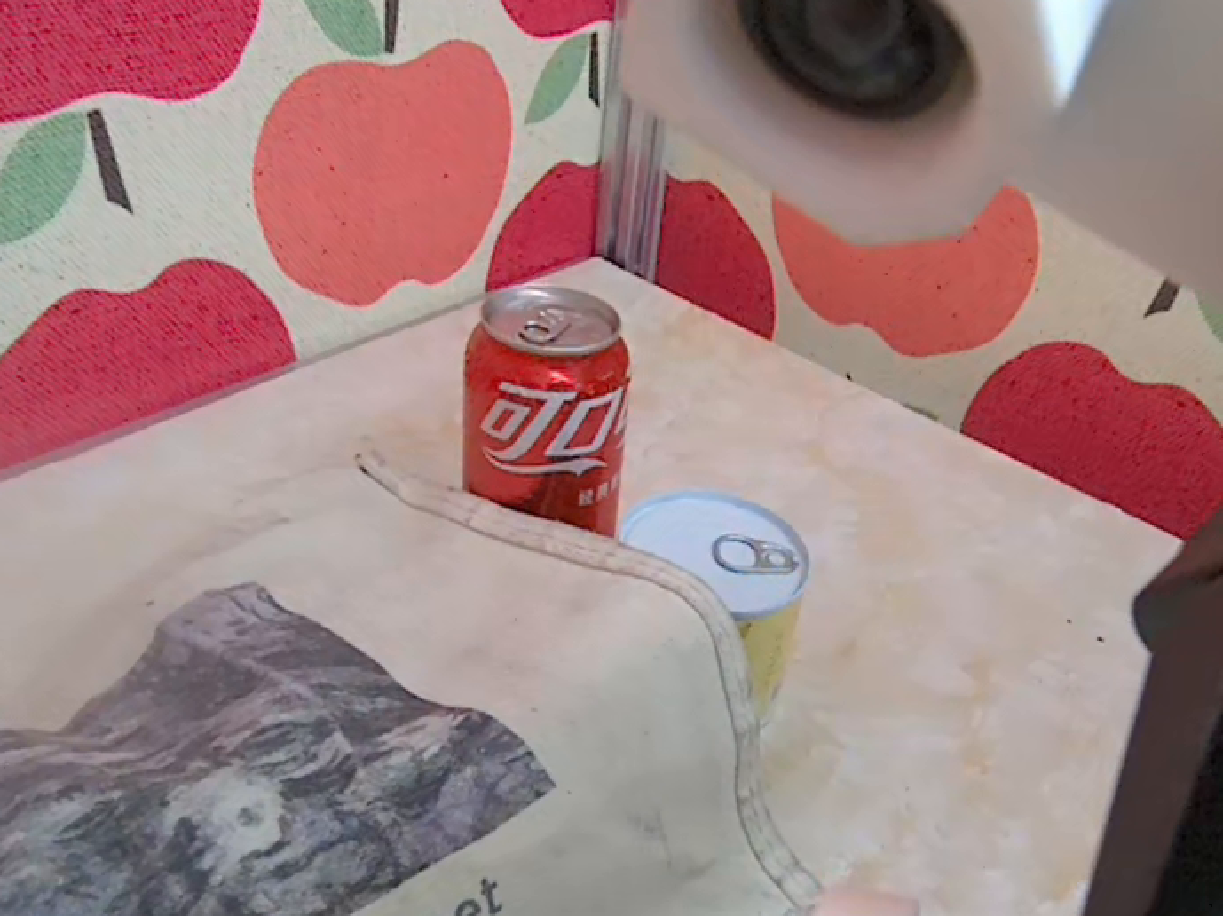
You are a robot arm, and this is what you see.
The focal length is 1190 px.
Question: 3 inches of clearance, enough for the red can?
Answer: yes

